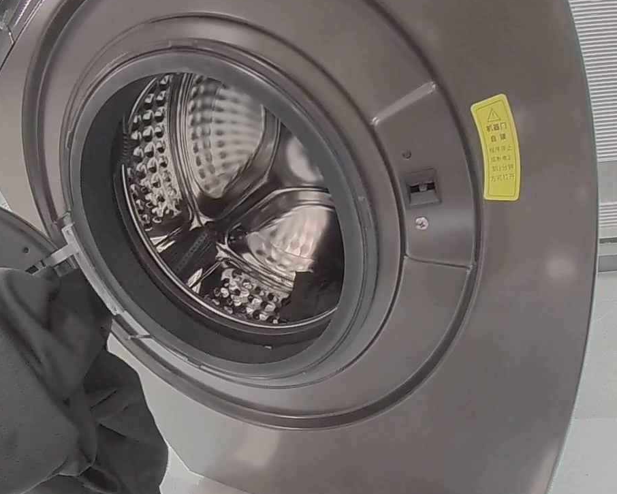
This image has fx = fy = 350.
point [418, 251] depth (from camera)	0.230 m.
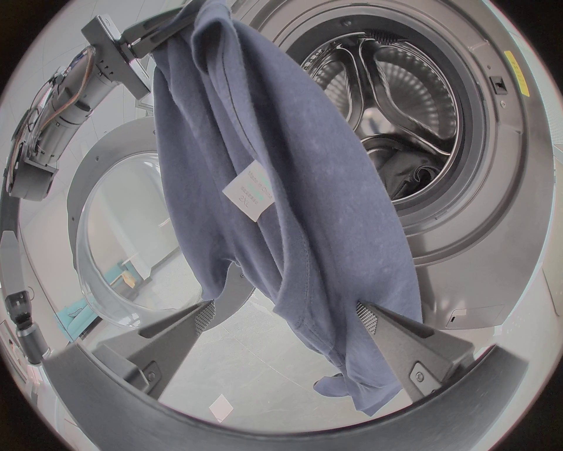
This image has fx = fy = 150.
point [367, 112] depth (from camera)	0.323 m.
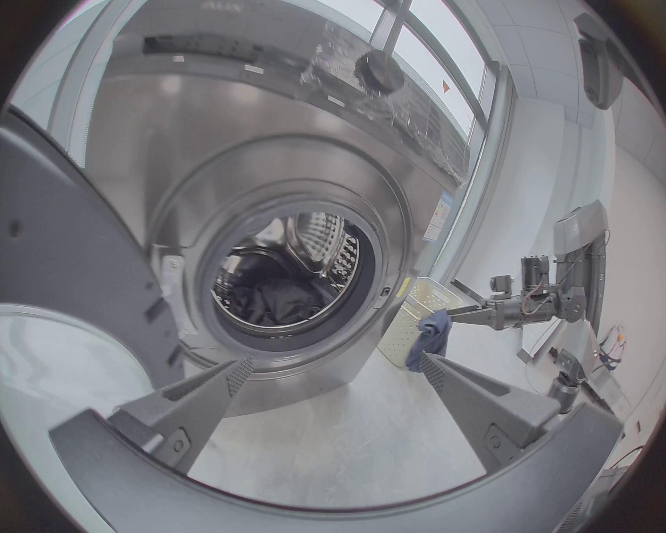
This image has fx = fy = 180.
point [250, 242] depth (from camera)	0.493 m.
